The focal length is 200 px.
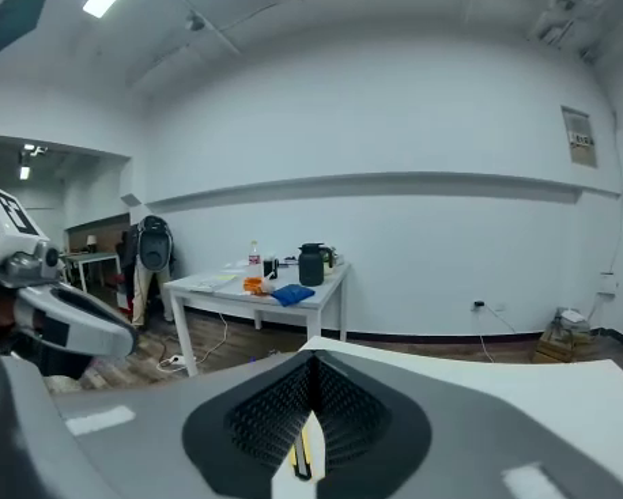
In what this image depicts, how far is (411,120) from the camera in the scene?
4.471 feet

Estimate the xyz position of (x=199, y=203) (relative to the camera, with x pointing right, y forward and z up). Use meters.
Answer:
(-1.309, 2.225, 0.541)

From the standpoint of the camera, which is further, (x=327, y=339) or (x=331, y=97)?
(x=331, y=97)

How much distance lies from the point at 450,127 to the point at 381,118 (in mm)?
553

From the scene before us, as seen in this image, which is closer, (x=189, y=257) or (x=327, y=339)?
(x=327, y=339)

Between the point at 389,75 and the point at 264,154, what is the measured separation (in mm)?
1299

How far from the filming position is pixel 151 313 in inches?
90.40

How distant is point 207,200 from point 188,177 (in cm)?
38.0

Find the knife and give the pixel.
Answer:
[302,450]

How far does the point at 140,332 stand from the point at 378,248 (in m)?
2.69

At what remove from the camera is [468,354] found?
1.33m

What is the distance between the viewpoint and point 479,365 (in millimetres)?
342

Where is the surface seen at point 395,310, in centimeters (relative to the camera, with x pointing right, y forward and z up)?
(73.1, 167.6, -53.7)

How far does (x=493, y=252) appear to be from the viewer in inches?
53.09

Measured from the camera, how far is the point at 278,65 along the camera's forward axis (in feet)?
5.38

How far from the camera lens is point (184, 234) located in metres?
2.37

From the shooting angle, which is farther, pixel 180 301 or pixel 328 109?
pixel 328 109

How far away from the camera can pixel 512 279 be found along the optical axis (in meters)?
1.30
